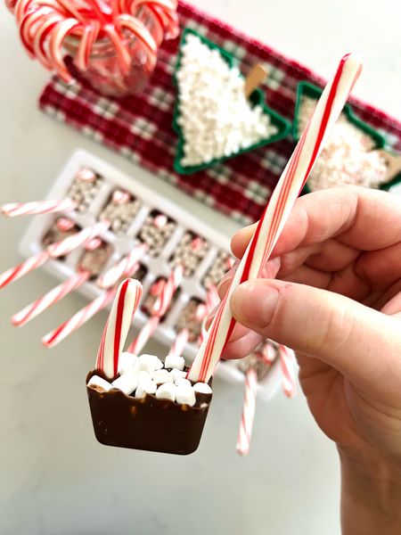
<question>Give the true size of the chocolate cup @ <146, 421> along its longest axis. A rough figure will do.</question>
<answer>around 42mm</answer>
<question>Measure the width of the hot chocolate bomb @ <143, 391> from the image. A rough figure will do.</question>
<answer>around 39mm</answer>
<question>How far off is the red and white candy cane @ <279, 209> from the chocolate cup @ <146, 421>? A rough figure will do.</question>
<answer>around 93mm</answer>
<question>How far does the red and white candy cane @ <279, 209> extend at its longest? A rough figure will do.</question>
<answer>around 123mm</answer>
